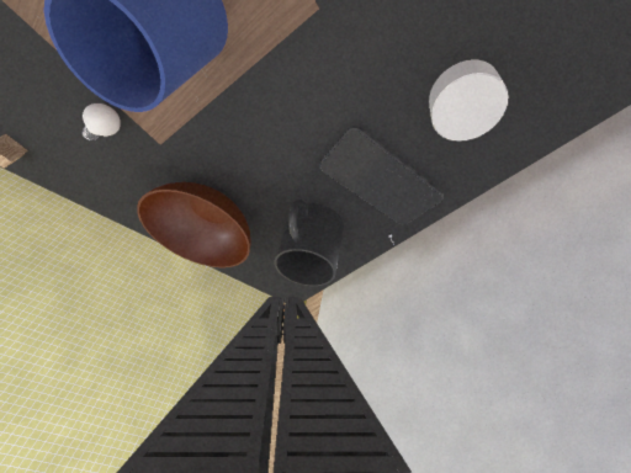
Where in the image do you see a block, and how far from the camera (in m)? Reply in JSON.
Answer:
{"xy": [10, 150], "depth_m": 0.411}

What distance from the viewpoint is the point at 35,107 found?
36.7cm

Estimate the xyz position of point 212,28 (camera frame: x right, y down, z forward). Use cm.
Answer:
(-8.4, -16.9, 23.4)

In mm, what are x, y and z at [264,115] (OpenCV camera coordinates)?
(-56, -133, 316)

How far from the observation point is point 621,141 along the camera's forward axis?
0.308 metres

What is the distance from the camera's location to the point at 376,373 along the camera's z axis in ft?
1.446

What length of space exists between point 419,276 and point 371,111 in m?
0.283

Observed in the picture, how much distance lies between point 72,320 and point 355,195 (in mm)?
554

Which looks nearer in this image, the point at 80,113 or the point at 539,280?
the point at 539,280

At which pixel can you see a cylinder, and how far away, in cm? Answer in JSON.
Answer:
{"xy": [467, 100], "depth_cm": 23.8}

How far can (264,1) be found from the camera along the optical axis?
23.9 centimetres

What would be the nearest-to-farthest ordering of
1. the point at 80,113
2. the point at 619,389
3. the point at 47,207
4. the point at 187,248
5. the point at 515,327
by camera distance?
the point at 619,389 < the point at 515,327 < the point at 80,113 < the point at 187,248 < the point at 47,207

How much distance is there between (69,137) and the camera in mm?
394

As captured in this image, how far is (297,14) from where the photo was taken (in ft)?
0.792

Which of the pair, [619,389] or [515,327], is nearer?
[619,389]

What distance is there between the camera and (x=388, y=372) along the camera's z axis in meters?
0.421

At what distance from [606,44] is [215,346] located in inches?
28.37

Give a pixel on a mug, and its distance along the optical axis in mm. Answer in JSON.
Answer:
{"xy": [125, 51], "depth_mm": 234}

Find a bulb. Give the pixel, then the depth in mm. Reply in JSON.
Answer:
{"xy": [100, 121], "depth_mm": 325}

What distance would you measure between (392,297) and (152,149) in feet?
1.410

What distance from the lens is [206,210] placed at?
0.448 meters

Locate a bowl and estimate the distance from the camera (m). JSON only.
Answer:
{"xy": [196, 223], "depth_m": 0.472}
